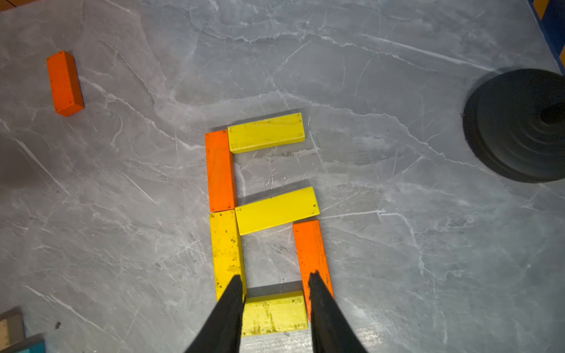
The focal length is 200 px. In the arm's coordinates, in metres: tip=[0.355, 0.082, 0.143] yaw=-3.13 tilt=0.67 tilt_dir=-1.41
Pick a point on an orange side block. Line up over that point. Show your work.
Orange side block: at (310, 250)
Spot straight below the gripper: (291, 245)
Error right in the image ≈ 0.020 m
Error up in the image ≈ -0.002 m
Image right, in the arm's axes = (cos(yaw), sin(yaw)) = (cos(-3.13), sin(-3.13)) = (-1.000, -0.012)
Image up, in the arm's axes = (-sin(yaw), cos(yaw)) = (0.012, -1.000)
Move = error right × image right + error up × image up = 0.020 × (-1.000, -0.012) + (-0.002) × (0.012, -1.000) = (-0.020, 0.002) m
Target = tip + move = (0.355, 0.082) + (-0.020, 0.002) = (0.335, 0.084) m
Distance to move = √((-0.020)² + 0.002²) = 0.02010 m
Already lined up (within 0.02 m)? 0.02010 ≥ 0.02, so no
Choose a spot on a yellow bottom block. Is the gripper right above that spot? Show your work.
Yellow bottom block: at (274, 314)
Spot straight below the gripper: (291, 245)
Error right in the image ≈ -0.017 m
Error up in the image ≈ -0.060 m
Image right, in the arm's axes = (cos(yaw), sin(yaw)) = (cos(-3.13), sin(-3.13)) = (-1.000, -0.012)
Image up, in the arm's axes = (-sin(yaw), cos(yaw)) = (0.012, -1.000)
Move = error right × image right + error up × image up = -0.017 × (-1.000, -0.012) + (-0.060) × (0.012, -1.000) = (0.016, 0.060) m
Target = tip + move = (0.355, 0.082) + (0.016, 0.060) = (0.371, 0.142) m
Distance to move = √(0.016² + 0.060²) = 0.062 m
Lined up (within 0.02 m)? 0.062 ≥ 0.02, so no
